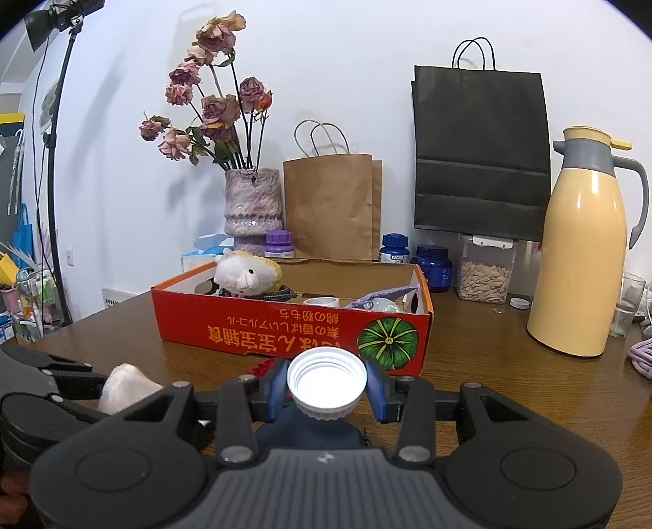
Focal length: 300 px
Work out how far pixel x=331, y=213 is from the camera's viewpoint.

approximately 59.9 centimeters

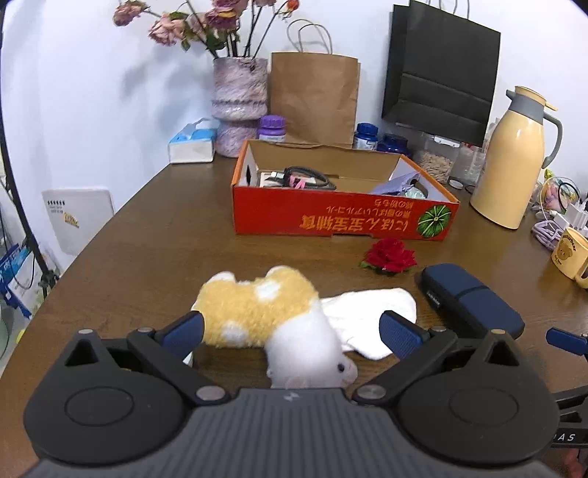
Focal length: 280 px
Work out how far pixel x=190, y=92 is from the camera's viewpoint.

approximately 62.3 centimeters

